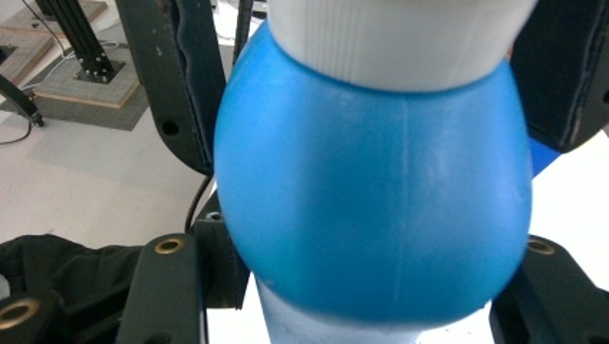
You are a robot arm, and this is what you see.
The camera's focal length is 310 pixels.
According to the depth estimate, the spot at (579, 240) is 37 centimetres from the camera.
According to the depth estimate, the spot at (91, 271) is 40 centimetres from the camera.
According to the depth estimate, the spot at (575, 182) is 42 centimetres from the camera.
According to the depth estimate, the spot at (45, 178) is 116 centimetres from the camera.
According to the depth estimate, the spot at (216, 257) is 8 centimetres from the camera.
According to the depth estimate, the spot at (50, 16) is 175 centimetres from the camera.
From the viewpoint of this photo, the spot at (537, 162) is 35 centimetres away.
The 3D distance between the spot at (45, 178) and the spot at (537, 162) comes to 148 centimetres.
